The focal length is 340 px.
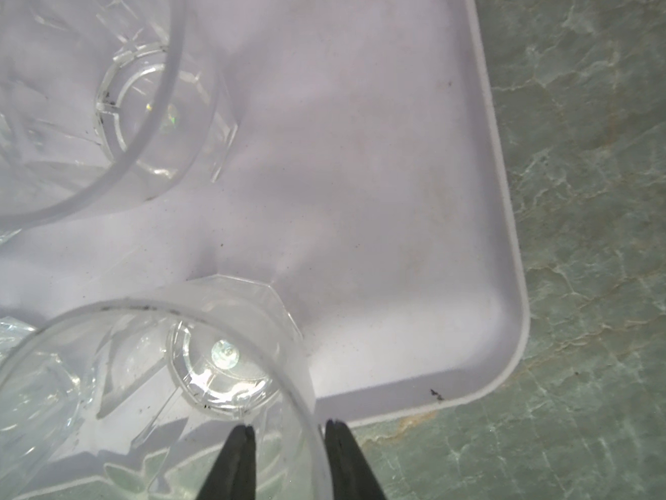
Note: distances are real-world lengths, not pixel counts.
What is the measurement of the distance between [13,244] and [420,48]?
0.674ft

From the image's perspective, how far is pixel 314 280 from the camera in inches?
6.24

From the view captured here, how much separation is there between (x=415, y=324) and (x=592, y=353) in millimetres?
83

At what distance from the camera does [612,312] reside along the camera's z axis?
173 millimetres

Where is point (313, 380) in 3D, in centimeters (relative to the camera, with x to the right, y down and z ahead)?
(-1.0, 5.8, 16.3)

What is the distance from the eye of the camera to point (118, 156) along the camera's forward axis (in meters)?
0.145

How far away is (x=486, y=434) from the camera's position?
175 millimetres

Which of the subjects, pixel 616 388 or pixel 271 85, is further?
pixel 616 388

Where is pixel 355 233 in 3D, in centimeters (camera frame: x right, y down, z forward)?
(0.9, -0.7, 15.7)

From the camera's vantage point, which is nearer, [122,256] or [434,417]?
[122,256]

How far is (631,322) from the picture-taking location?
17.4 cm

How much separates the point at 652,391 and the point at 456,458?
0.093 metres

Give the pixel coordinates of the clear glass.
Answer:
(139, 417)

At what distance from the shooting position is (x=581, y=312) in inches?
6.78

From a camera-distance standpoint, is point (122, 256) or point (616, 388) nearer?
point (122, 256)

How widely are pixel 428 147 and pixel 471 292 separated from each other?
0.209ft

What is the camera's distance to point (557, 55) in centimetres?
16.0

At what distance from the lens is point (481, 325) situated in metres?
0.166
